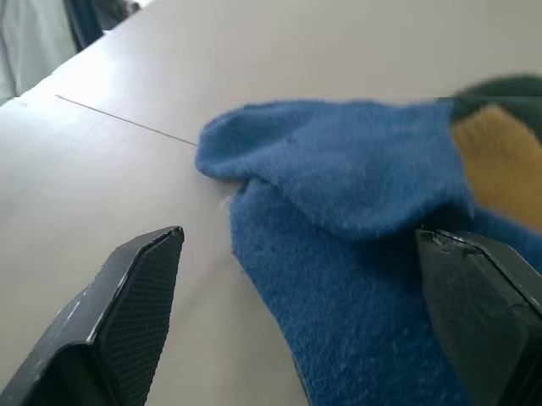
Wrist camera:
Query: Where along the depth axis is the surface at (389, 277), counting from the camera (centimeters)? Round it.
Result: 10
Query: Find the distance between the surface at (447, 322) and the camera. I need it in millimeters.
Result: 79
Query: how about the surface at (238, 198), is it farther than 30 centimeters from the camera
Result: no
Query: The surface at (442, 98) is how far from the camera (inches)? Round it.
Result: 8
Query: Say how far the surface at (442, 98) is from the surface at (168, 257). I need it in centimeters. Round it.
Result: 18
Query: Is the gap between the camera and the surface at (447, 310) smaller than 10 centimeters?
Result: yes
